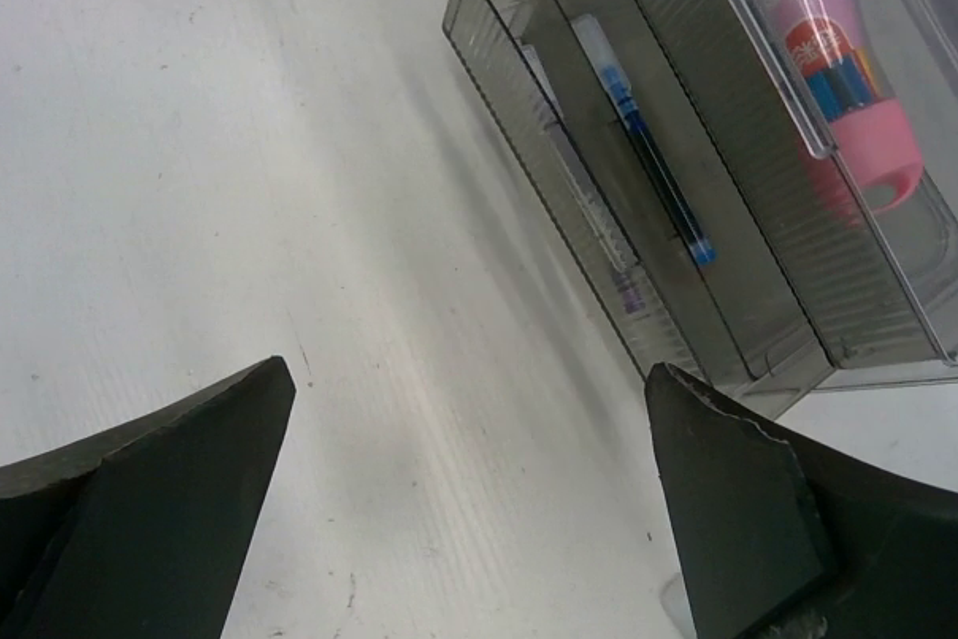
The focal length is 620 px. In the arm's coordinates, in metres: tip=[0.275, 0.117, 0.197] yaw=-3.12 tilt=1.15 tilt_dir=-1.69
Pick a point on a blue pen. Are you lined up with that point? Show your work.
Blue pen: at (586, 26)
Spot straight below the gripper: (379, 423)
Error right in the image ≈ 0.090 m
Error up in the image ≈ 0.205 m
Image right, in the arm's axes = (cos(yaw), sin(yaw)) = (cos(-3.12), sin(-3.12)) = (-1.000, -0.022)
Image up, in the arm's axes = (-sin(yaw), cos(yaw)) = (0.022, -1.000)
Move = error right * image right + error up * image up = 0.090 * (-1.000, -0.022) + 0.205 * (0.022, -1.000) = (-0.085, -0.207) m
Target = tip + move = (0.275, 0.117) + (-0.085, -0.207) = (0.190, -0.090) m
Distance to move = sqrt((-0.085)^2 + (-0.207)^2) = 0.224 m
Lined up (within 0.02 m)? 0.224 >= 0.02, so no
